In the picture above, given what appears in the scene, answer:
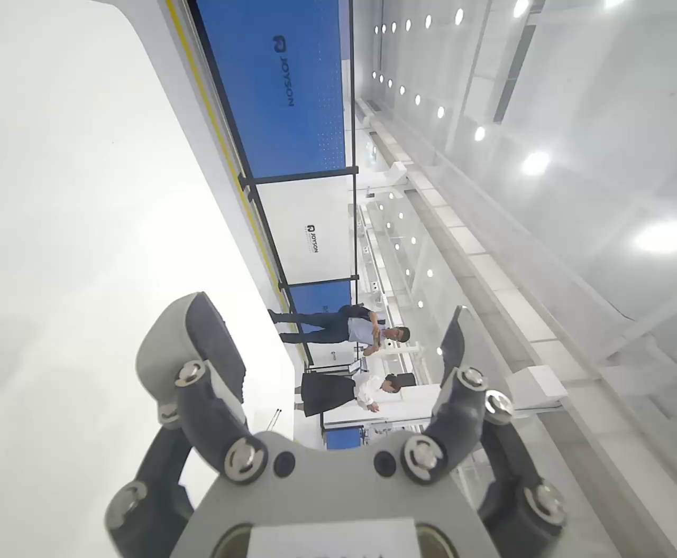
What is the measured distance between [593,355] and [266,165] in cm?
382.7

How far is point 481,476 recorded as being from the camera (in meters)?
3.30

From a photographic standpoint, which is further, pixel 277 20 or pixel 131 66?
pixel 277 20

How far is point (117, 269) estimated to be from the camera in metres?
0.24

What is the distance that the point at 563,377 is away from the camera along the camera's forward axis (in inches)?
96.86

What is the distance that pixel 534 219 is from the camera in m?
2.94

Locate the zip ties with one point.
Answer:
(275,417)

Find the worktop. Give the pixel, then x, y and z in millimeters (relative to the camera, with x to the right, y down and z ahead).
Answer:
(79, 210), at (-220, -71, 203)

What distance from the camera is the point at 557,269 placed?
2743mm

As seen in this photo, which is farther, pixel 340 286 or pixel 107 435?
pixel 340 286

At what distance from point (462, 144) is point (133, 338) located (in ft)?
16.30

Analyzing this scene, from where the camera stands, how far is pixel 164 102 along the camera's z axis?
0.33 meters

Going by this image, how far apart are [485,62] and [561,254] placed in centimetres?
285.9

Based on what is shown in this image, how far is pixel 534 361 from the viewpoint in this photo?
2656 mm

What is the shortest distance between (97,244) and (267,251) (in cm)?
257.4

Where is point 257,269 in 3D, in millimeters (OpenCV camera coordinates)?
(-783, -236, 2570)

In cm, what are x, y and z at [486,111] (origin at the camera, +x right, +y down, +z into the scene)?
(219.7, -257.7, 335.6)

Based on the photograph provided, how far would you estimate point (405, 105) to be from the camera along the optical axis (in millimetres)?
5242
